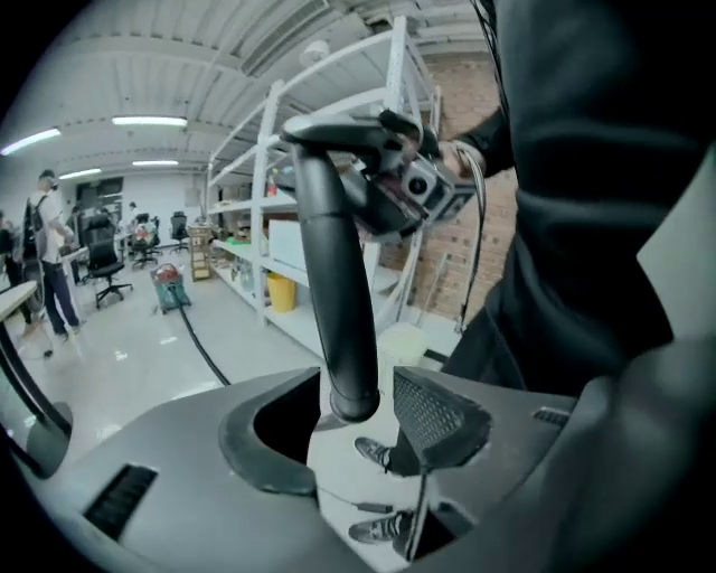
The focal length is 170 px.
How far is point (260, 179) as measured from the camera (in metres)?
0.986

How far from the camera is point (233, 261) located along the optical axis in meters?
2.284

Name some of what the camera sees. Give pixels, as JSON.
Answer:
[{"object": "person", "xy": [50, 259]}, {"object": "tube", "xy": [336, 291]}]

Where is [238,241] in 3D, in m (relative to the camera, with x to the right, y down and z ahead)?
(-1.378, -0.508, 1.665)

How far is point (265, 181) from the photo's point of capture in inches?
40.27

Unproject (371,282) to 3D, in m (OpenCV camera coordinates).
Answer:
(0.047, -0.012, 0.654)

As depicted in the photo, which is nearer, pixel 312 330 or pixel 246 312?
pixel 312 330

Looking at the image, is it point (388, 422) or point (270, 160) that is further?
point (270, 160)

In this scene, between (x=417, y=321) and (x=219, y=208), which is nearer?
(x=417, y=321)

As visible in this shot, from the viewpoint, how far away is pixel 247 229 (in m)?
2.089

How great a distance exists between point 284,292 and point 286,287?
1.98 inches

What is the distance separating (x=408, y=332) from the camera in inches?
35.82

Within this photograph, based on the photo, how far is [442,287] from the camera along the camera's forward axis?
115.8 centimetres

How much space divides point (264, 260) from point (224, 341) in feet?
2.401

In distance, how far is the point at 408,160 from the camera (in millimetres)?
118

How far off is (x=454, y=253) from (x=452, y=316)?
0.462m

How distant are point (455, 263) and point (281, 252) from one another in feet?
3.838

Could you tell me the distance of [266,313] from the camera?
130.0 centimetres
